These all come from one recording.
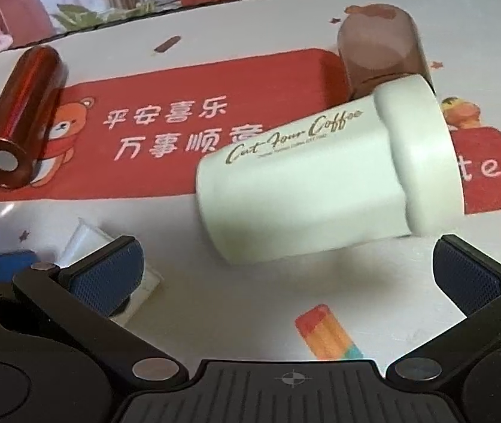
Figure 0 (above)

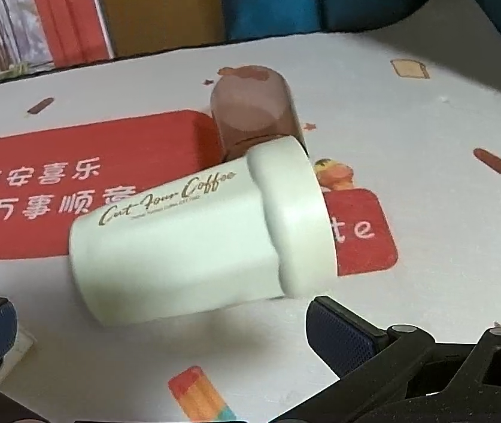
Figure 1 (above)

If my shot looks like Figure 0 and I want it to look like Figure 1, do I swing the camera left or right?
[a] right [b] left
[a]
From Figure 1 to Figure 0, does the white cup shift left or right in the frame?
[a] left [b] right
[b]
